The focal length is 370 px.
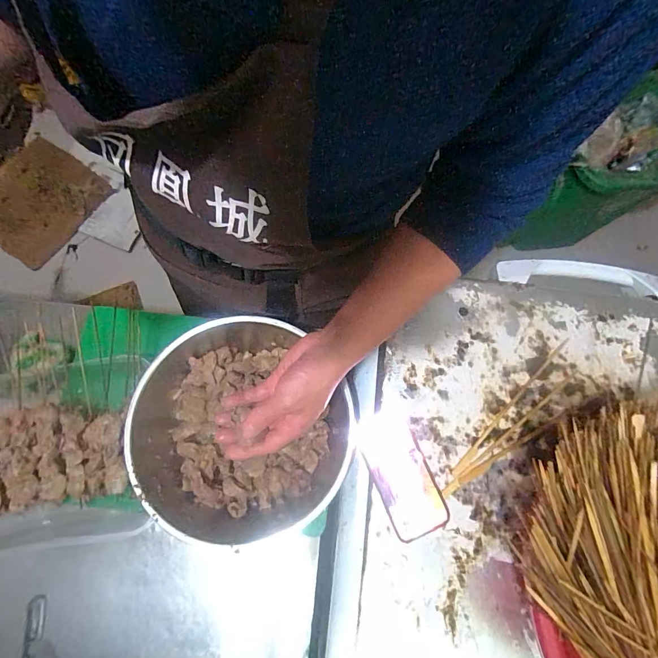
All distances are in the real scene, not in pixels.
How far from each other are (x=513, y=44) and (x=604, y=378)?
0.502m

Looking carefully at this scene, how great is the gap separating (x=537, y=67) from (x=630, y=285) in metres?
0.519

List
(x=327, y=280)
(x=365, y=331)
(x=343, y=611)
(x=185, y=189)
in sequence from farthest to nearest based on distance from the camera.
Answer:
(x=343, y=611) → (x=327, y=280) → (x=365, y=331) → (x=185, y=189)

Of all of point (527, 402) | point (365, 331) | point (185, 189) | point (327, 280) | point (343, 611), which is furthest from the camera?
point (527, 402)

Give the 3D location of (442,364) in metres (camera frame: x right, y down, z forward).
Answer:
(0.178, 0.057, 0.577)

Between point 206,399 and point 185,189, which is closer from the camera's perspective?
point 185,189

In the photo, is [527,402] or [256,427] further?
[527,402]

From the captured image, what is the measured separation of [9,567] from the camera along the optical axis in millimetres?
557

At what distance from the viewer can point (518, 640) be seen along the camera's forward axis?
48.1 cm

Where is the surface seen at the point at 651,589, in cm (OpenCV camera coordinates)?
(35.8, 28.9, 40.7)

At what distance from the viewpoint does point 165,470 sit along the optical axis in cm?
53.4

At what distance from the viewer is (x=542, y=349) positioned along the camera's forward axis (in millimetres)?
591

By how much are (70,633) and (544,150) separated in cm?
85.3

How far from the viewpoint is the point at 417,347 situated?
0.585 metres

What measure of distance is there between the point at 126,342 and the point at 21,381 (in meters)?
0.162

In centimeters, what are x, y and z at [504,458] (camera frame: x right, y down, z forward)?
(25.8, 19.0, 53.9)

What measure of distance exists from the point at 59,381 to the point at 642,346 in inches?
36.74

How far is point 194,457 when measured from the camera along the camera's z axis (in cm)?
53.9

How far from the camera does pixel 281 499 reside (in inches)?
21.51

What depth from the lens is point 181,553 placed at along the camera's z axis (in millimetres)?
573

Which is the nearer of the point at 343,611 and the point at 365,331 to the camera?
the point at 365,331

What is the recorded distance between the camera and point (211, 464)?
1.792 feet

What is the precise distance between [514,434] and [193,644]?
0.565 meters
